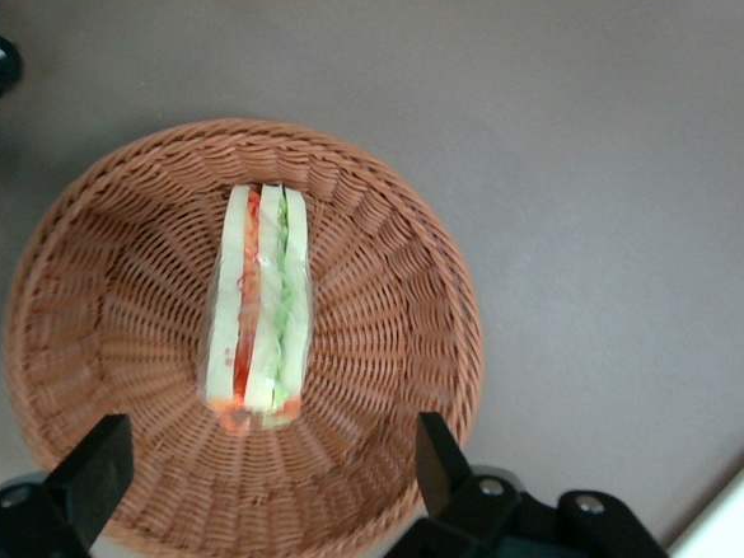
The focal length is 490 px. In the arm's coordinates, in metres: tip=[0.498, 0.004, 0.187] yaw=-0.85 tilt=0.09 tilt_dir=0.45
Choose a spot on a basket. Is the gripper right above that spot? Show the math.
Basket: pixel (57, 266)
Going straight down, the gripper lands at: (311, 345)
Error right in the image ~ -0.158 m
Error up in the image ~ 0.039 m
Image right, in the arm's axes = (cos(yaw), sin(yaw)) = (cos(-0.85), sin(-0.85)) = (0.660, -0.751)
Image up, in the arm's axes = (-sin(yaw), cos(yaw)) = (0.751, 0.660)
Move = error right * image right + error up * image up = -0.158 * (0.660, -0.751) + 0.039 * (0.751, 0.660) = (-0.075, 0.144) m
New position = tip + move = (0.498, 0.004) + (-0.075, 0.144) = (0.423, 0.148) m
Length of the move = sqrt((-0.075)**2 + 0.144**2) = 0.162 m
Lined up (within 0.02 m)? 0.162 >= 0.02, so no
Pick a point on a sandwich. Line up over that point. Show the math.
Sandwich: pixel (258, 312)
Going straight down, the gripper lands at: (311, 345)
Error right in the image ~ -0.027 m
Error up in the image ~ 0.019 m
Image right, in the arm's axes = (cos(yaw), sin(yaw)) = (cos(-0.85), sin(-0.85)) = (0.660, -0.751)
Image up, in the arm's axes = (-sin(yaw), cos(yaw)) = (0.751, 0.660)
Move = error right * image right + error up * image up = -0.027 * (0.660, -0.751) + 0.019 * (0.751, 0.660) = (-0.004, 0.033) m
New position = tip + move = (0.498, 0.004) + (-0.004, 0.033) = (0.494, 0.037) m
Length of the move = sqrt((-0.004)**2 + 0.033**2) = 0.033 m
Lined up to begin with (within 0.02 m)? 0.033 >= 0.02, so no
